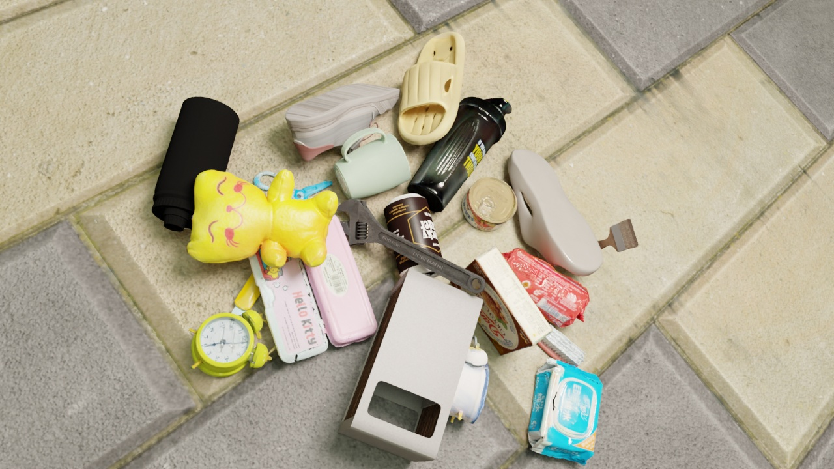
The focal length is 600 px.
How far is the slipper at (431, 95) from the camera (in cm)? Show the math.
Opposite edges: (437, 35), (424, 145)
Actual span parallel to the image plane ≈ 18.9 cm
Apparent span = √((437 − 424)² + (145 − 35)²) = 111 px
Depth = focal length × actual span / apparent span = 600 × 18.9 / 111 = 102.2 cm
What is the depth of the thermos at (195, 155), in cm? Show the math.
Opposite edges: (216, 100), (173, 231)
Actual span parallel to the image plane ≈ 20.1 cm
Apparent span = √((216 − 173)² + (231 − 100)²) = 138 px
Depth = focal length × actual span / apparent span = 600 × 20.1 / 138 = 87.4 cm
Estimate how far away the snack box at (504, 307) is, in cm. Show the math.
Opposite edges: (475, 259), (533, 345)
Actual span parallel to the image plane ≈ 15.5 cm
Apparent span = √((533 − 475)² + (345 − 259)²) = 104 px
Depth = focal length × actual span / apparent span = 600 × 15.5 / 104 = 89.4 cm
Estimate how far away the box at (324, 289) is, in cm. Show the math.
Opposite edges: (333, 216), (373, 334)
Actual span parallel to the image plane ≈ 18.3 cm
Apparent span = √((373 − 333)² + (334 − 216)²) = 125 px
Depth = focal length × actual span / apparent span = 600 × 18.3 / 125 = 87.8 cm
